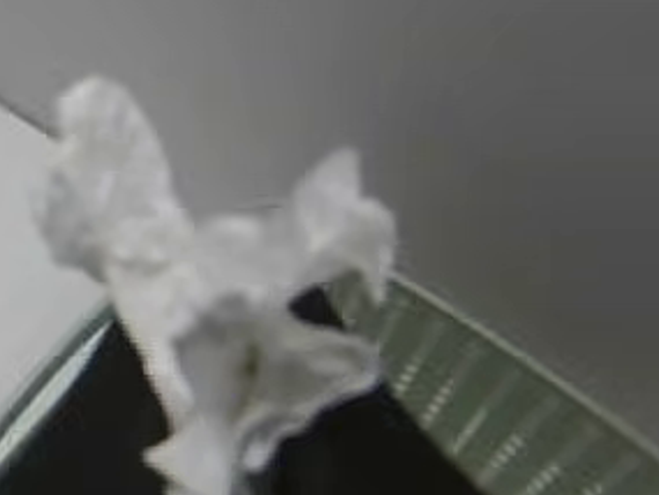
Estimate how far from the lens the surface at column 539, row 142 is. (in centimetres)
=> Roughly 33.7 centimetres.
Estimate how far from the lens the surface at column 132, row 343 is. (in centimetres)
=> Roughly 10.0 centimetres.
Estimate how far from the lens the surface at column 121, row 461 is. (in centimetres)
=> Roughly 8.4 centimetres.
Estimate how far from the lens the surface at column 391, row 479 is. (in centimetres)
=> Roughly 8.3 centimetres.
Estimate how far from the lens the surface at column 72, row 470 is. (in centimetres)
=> Roughly 8.3 centimetres.
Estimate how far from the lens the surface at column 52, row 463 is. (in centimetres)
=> Roughly 8.4 centimetres.
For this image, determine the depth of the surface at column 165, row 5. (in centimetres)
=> Around 37.7 centimetres.
